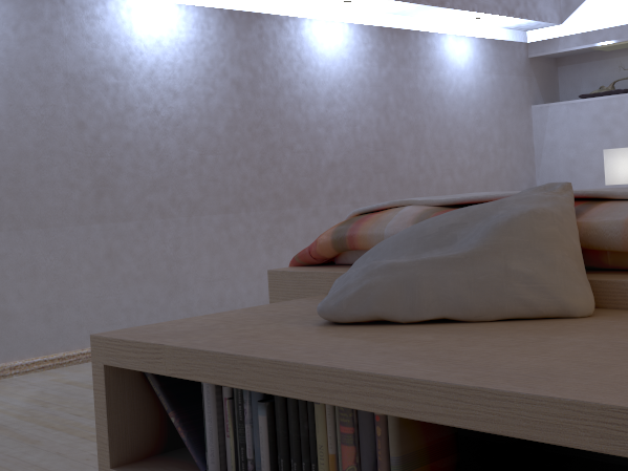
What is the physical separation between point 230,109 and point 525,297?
232 centimetres

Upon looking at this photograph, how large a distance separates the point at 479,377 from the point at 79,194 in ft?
7.69

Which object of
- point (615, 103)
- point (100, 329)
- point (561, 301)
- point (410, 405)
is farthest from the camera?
point (615, 103)

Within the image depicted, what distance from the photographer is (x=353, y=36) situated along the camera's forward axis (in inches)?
167

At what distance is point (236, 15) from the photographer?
377cm

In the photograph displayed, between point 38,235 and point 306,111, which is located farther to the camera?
point 306,111

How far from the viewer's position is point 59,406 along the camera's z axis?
102 inches

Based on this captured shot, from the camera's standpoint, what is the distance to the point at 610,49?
5.10 meters

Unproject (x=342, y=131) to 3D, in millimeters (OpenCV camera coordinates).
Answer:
(128, -470, 4191)

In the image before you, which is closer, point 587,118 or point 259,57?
point 259,57

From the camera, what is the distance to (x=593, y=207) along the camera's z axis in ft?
6.22

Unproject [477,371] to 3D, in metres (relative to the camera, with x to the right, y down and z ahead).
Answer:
(0.21, 0.18, 1.22)

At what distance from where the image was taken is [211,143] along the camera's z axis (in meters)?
3.67

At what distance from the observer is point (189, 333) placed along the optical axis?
5.62 feet

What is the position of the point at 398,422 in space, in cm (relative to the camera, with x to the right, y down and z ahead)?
(12, 27, 134)

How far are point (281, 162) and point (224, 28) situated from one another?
0.61m

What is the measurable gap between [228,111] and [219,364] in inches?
92.8

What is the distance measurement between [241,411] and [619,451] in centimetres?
74

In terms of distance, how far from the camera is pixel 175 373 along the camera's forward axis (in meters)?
1.58

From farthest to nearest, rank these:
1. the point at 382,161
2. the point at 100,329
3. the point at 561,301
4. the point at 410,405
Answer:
the point at 382,161 → the point at 100,329 → the point at 561,301 → the point at 410,405

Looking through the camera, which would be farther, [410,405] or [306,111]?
[306,111]

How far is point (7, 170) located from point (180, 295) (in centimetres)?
84

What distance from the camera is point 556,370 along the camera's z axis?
1.19 m
